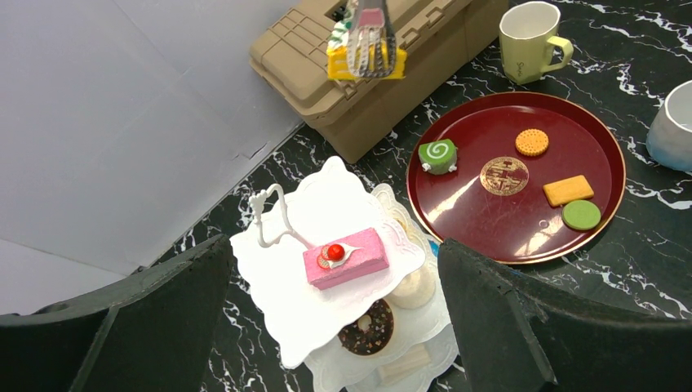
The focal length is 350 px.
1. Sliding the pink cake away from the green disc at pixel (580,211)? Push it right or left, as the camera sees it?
left
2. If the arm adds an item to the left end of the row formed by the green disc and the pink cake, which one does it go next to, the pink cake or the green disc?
the pink cake
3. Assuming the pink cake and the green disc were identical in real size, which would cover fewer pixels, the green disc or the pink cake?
the green disc
